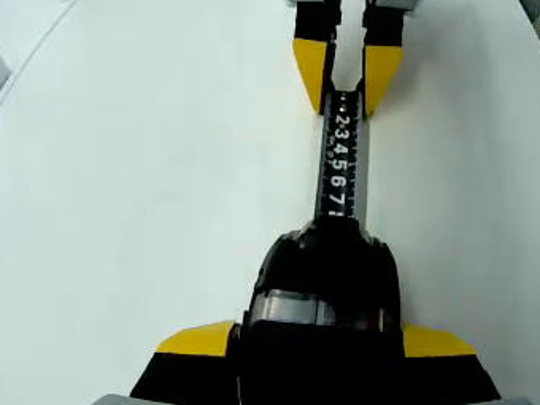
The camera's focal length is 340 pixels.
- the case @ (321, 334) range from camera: 3.0 inches
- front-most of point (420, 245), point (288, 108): point (420, 245)
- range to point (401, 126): 7.6 inches
